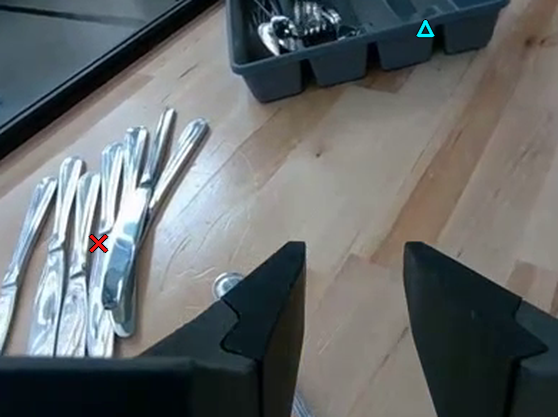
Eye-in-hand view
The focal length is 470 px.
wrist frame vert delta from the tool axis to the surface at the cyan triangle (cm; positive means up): 4.6
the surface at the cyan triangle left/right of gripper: right
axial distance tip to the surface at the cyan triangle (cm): 30.4
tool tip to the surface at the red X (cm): 27.2
